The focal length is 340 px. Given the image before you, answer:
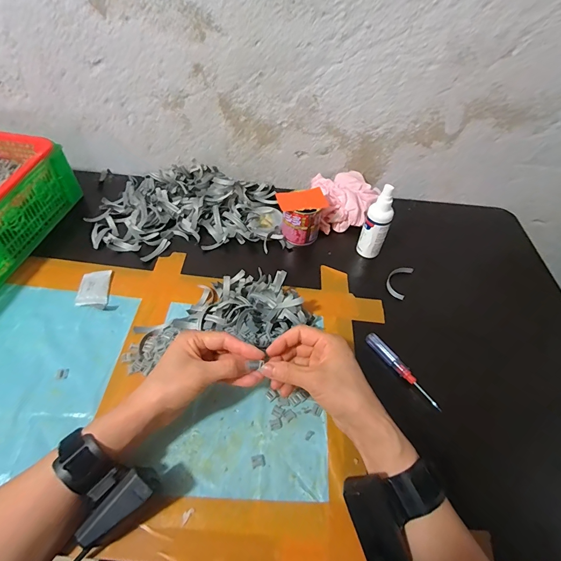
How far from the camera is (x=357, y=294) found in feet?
1.718

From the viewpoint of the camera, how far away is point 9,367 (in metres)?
0.408

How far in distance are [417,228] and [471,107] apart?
0.213 metres

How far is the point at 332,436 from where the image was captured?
38.2 centimetres

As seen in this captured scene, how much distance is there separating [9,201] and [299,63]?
0.481m

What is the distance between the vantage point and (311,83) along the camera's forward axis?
55.0 cm

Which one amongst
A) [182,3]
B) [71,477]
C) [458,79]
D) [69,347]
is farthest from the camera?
[458,79]

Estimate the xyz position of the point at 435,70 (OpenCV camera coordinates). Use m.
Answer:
(0.241, -0.327, 0.524)

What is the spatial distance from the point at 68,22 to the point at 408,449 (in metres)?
0.729

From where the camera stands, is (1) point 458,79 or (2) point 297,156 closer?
(1) point 458,79

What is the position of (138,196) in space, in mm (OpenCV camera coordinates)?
(-260, -154, 618)

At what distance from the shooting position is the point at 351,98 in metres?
0.564

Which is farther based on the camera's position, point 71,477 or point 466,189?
point 466,189

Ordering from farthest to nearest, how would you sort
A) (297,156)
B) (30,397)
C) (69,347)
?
(297,156) > (69,347) > (30,397)

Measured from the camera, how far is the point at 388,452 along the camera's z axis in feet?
1.005

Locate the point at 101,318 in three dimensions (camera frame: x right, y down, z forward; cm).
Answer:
(-24.6, 5.3, 46.2)

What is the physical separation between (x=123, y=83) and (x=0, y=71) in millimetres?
207

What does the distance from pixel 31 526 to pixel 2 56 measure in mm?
677

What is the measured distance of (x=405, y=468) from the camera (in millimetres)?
305

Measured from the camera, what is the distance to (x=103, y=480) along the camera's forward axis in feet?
0.986

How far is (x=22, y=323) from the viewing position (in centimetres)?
45.2

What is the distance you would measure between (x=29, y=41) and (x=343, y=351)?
2.203 ft
